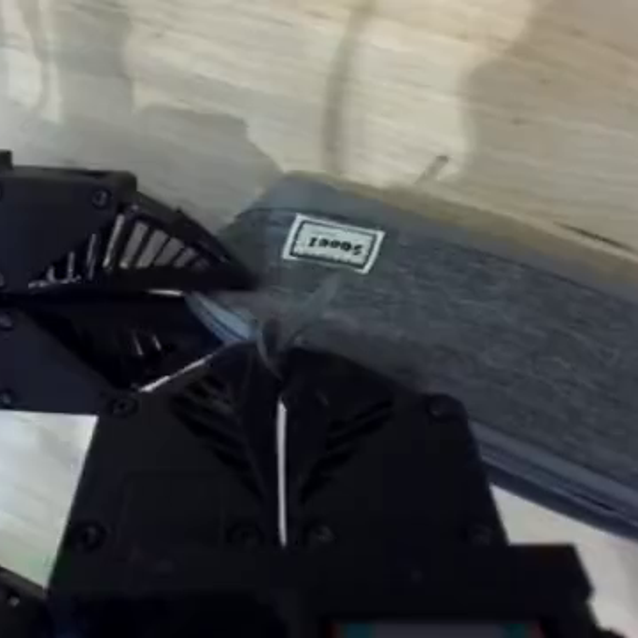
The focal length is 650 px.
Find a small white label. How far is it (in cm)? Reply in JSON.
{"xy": [330, 241], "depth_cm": 25.5}
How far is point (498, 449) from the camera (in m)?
0.213
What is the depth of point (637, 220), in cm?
25.7
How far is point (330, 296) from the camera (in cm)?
23.7
